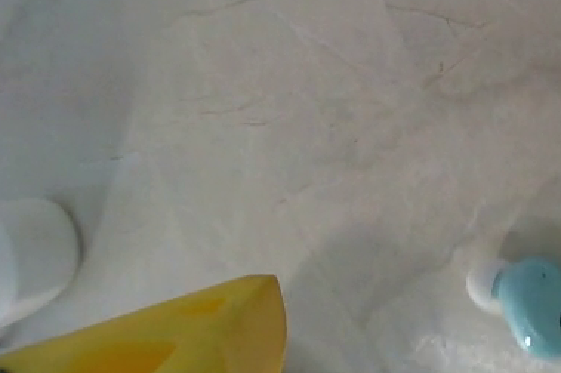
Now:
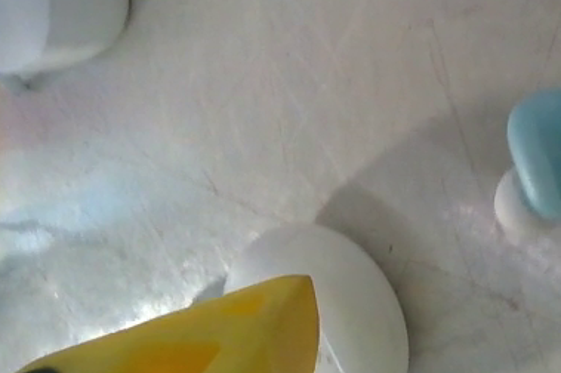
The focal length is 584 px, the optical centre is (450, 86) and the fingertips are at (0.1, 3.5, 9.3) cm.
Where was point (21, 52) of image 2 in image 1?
out of view
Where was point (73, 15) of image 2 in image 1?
[36, 267]
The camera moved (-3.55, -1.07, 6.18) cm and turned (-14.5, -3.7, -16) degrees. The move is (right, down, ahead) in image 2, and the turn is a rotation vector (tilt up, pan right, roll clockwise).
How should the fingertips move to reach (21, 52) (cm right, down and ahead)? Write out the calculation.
In image 1: out of view, so can't triangulate
Depth: about 16.7 cm
Right of the camera = (x - centre x) * depth / focal length = (21 - 450) * 16.7 / 584 = -12.3 cm
Down from the camera = (y - centre y) * depth / focal length = (52 - 86) * 16.7 / 584 = -1.0 cm
From the fingertips = (right, down, depth) - fingertips = (-12.3, -1.0, 16.7) - (0.1, 3.5, 9.3) = (-12.4, -4.5, 7.4) cm
Between the fingers? no
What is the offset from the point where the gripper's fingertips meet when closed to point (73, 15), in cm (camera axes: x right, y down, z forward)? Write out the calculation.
In image 1: (36, 267)
Lens distortion: small, but the point shifts too little to triangulate reliably
Depth: about 16.1 cm
Right of the camera = (x - centre x) * depth / focal length = (73 - 450) * 16.1 / 584 = -10.4 cm
Down from the camera = (y - centre y) * depth / focal length = (15 - 86) * 16.1 / 584 = -2.0 cm
From the fingertips = (right, down, depth) - fingertips = (-10.4, -2.0, 16.1) - (0.1, 3.5, 9.3) = (-10.5, -5.5, 6.8) cm
Between the fingers? no
